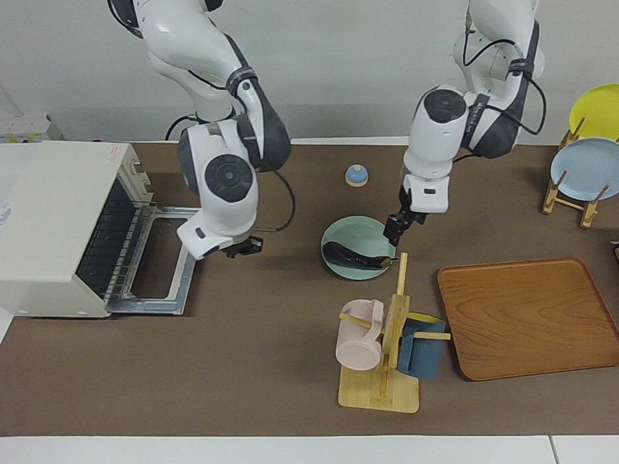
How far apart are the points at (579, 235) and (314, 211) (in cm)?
69.6
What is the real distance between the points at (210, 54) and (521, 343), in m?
0.840
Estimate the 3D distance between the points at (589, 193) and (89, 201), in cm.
120.5
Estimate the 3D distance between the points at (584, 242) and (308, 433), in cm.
81.8
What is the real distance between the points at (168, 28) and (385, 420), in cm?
79.6
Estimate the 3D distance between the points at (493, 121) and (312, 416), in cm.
64.4
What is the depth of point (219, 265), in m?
0.997
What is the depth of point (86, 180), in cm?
87.8
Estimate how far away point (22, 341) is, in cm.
88.0
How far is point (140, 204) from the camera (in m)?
1.033
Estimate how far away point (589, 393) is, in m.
0.838
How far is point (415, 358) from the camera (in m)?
0.676
